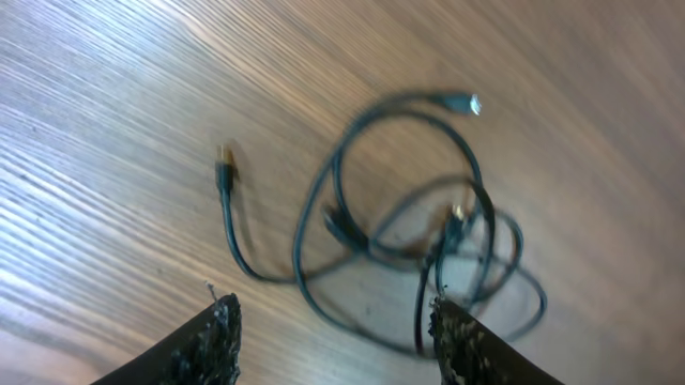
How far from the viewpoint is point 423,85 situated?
278 millimetres

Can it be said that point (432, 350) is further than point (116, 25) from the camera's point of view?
Yes

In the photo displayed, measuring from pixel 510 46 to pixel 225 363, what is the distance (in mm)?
312

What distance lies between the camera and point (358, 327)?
0.315 m

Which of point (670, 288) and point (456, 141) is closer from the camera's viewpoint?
point (456, 141)

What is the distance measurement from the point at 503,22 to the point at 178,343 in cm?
32.0

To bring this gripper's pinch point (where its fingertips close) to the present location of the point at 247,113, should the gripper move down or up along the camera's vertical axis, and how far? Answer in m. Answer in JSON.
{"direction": "up", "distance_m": 0.091}

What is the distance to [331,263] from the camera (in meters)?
0.294

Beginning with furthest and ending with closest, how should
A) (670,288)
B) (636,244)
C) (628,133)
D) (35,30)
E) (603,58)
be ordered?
1. (670,288)
2. (636,244)
3. (628,133)
4. (603,58)
5. (35,30)

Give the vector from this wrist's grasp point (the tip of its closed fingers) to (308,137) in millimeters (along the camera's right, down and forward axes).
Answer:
(-25, -77, 171)

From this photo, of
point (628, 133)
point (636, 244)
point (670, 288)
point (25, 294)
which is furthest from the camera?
point (670, 288)

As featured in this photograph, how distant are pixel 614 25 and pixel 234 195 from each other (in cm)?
36.2

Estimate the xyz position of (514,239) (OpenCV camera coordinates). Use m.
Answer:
(0.165, 0.044, 0.334)

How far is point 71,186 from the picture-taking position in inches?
9.26

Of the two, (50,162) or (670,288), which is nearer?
(50,162)

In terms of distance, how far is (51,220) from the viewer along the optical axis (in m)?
0.237

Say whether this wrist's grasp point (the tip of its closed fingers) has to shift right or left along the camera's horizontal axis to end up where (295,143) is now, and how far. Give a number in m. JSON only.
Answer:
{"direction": "left", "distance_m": 0.035}

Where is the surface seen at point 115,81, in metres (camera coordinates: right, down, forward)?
(-0.151, -0.074, 0.228)

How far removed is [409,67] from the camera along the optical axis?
0.273 metres

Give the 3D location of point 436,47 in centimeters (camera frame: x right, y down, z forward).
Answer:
(7.4, -11.6, 27.4)

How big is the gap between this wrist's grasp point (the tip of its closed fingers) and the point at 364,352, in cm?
25.5

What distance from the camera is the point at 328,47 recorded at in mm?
255

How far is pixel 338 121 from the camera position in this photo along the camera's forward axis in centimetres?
26.9

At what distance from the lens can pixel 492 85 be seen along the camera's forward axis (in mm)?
293

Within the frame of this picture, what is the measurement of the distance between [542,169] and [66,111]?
0.382m

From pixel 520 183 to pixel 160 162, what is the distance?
305mm

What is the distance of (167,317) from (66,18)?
8.54 inches
